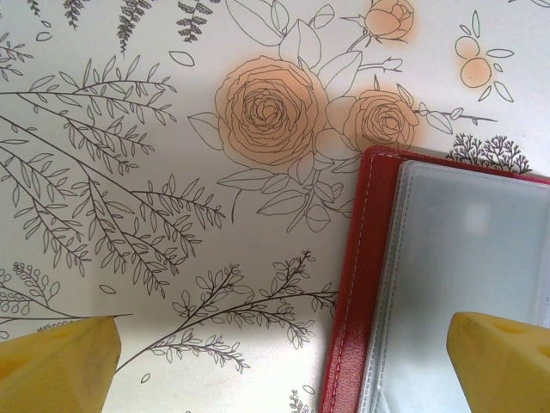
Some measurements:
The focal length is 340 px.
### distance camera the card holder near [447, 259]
The distance from the camera to the card holder near [447, 259] is 12.2 cm.

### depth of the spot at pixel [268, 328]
The spot at pixel [268, 328] lies at roughly 12.0 cm from the camera.

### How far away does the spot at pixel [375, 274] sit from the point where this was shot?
Relative to the camera, the spot at pixel [375, 274] sits at a depth of 12.1 cm.

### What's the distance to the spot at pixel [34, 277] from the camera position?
The spot at pixel [34, 277] appears at a camera distance of 11.3 cm.

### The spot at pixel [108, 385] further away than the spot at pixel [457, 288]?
No.

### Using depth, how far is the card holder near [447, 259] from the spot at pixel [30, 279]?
The spot at pixel [30, 279] lies at a distance from the card holder near [447, 259] of about 14.7 cm.

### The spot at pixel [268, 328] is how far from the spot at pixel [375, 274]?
The Euclidean distance from the spot at pixel [375, 274] to the spot at pixel [268, 328] measures 4.3 cm.

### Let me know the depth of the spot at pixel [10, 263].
From where the picture was taken, the spot at pixel [10, 263] is about 11.2 cm away.

